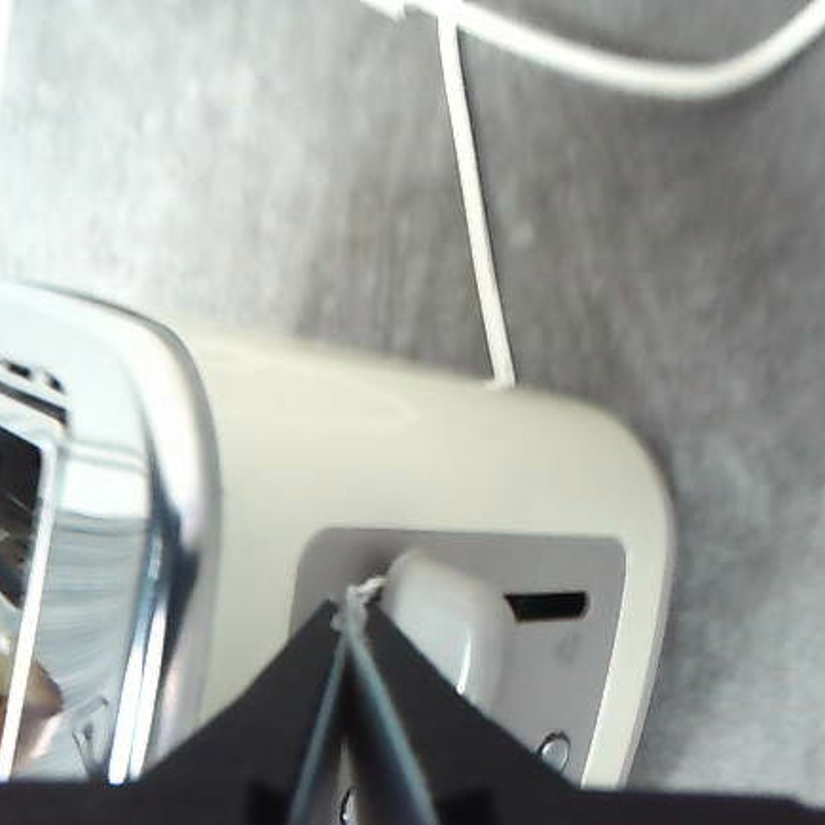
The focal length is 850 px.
How far above or below the gripper's pointing line does the toaster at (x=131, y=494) sit in the in-hand camera?
Up 0.8 cm
How far is the toaster laterally from where the fingertips are?
A. left 4.2 cm
B. right 4.2 cm
A
The toaster: how far in front of the fingers, along the direction the hand points?
2.9 cm
